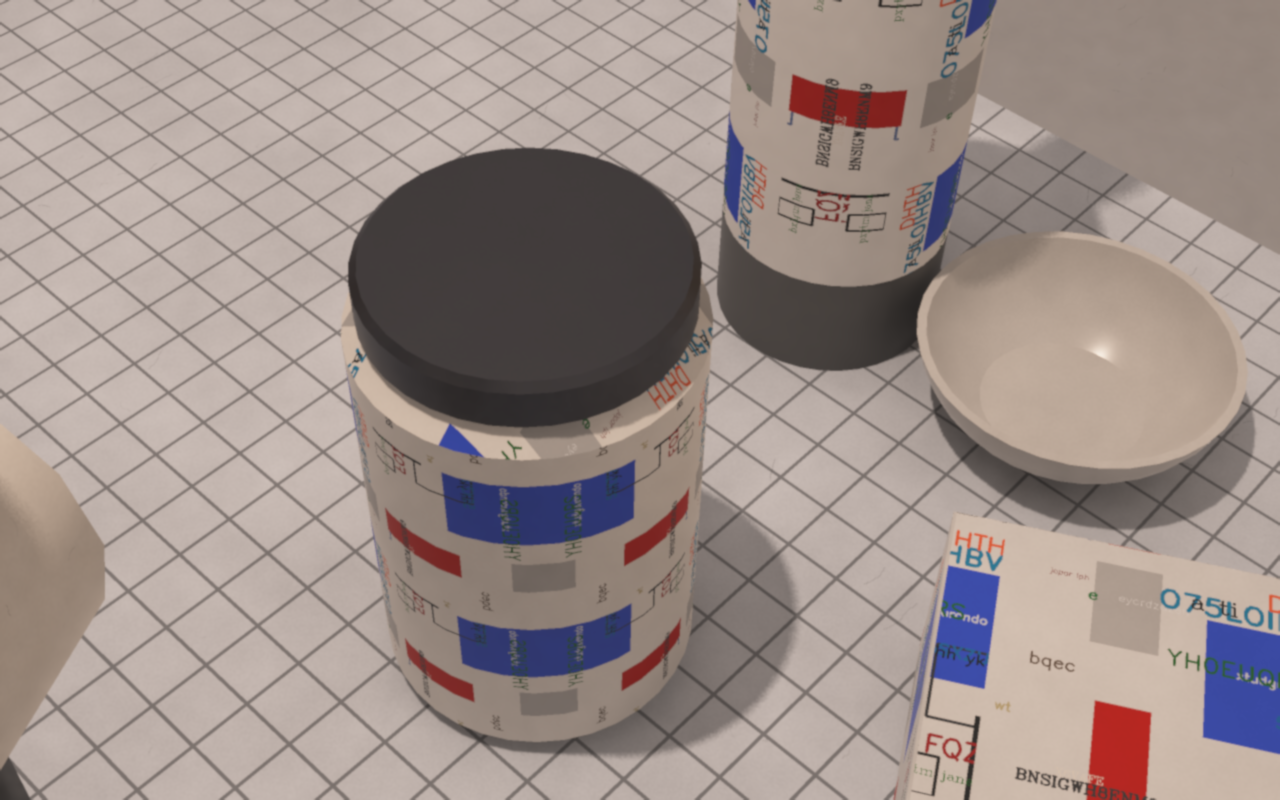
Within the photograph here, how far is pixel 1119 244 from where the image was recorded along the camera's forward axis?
56.8cm

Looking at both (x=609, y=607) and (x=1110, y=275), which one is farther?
(x=1110, y=275)

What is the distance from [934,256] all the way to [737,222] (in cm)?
6.6

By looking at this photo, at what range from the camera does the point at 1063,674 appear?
416 mm

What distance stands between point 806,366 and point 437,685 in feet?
0.589

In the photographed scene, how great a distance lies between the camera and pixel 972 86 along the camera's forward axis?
50.5 cm

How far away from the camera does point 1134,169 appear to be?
78.00 inches

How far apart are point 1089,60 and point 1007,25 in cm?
11.7

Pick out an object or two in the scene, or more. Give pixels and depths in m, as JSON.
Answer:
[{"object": "bowl", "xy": [1080, 356], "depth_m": 0.573}]

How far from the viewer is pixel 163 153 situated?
64.0 centimetres

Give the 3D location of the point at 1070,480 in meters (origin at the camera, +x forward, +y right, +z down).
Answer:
(0.517, 0.131, 0.025)

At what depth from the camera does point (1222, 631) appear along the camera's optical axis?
0.426 m

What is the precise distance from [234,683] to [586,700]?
0.348 feet

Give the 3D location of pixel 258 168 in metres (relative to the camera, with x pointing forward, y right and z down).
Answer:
(0.636, -0.143, -0.087)

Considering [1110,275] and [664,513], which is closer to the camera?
[664,513]

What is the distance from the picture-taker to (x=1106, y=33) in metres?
2.157

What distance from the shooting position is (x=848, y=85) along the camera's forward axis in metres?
0.483

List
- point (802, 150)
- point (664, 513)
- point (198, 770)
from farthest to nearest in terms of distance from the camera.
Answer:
1. point (802, 150)
2. point (198, 770)
3. point (664, 513)
